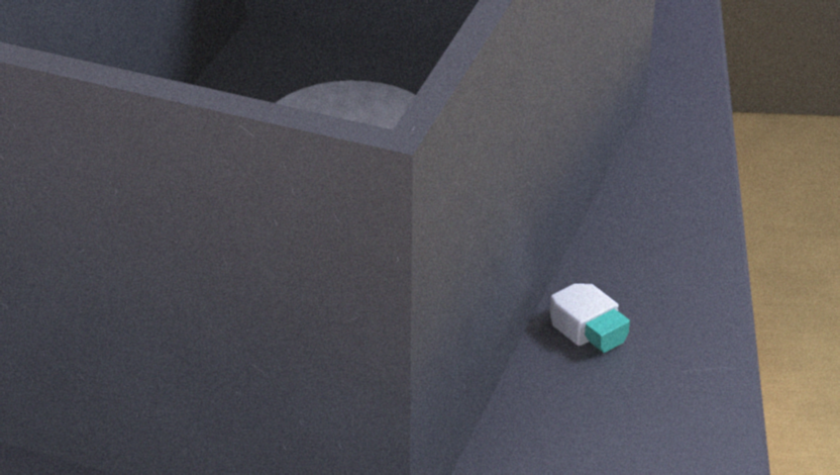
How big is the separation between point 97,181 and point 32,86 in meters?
0.037

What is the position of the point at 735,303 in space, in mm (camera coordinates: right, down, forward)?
(124, 26, 857)

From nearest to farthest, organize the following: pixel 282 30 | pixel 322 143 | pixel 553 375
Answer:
pixel 322 143
pixel 553 375
pixel 282 30

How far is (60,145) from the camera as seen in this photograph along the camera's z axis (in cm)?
69.2

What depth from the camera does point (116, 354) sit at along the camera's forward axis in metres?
0.741

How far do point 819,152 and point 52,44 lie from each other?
5.620 feet

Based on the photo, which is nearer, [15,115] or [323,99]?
[15,115]

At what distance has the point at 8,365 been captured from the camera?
76.4cm

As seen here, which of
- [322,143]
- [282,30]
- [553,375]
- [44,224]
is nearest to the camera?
[322,143]

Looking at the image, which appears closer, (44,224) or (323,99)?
(44,224)

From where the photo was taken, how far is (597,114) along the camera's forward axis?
880 millimetres

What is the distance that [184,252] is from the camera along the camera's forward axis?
701 millimetres

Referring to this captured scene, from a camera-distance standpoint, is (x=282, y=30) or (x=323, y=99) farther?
(x=282, y=30)

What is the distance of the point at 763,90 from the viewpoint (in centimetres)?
247.4

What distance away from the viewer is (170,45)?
3.068 ft

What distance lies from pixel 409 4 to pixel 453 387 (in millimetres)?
271

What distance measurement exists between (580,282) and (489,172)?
143 mm

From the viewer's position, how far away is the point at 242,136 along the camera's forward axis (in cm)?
66.3

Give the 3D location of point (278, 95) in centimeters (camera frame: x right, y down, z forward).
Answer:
(-6.2, -6.3, 96.2)

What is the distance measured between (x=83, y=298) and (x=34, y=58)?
91mm

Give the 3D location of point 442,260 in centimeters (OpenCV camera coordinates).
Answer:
(0.7, 0.7, 70.2)

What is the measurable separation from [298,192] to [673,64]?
36.2cm

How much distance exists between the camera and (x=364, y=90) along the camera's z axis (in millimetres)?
904
